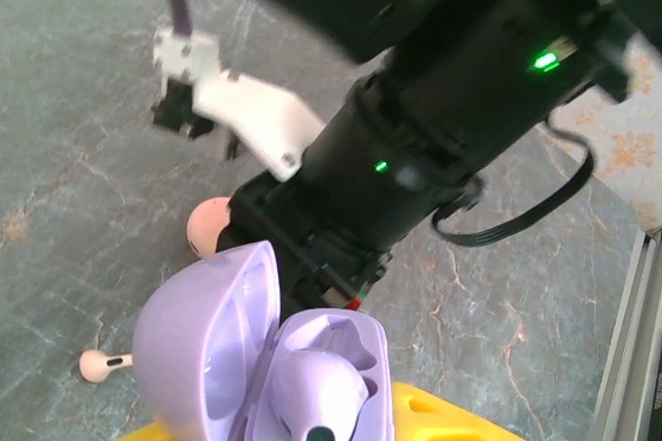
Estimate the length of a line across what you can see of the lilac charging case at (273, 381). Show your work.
True span: about 3.8 cm
Edge pixels: (137, 381), (390, 381)
Span in pixels = 390 - 137 = 253 px
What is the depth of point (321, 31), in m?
0.137
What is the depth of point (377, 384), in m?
0.073
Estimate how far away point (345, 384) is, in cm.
6.2
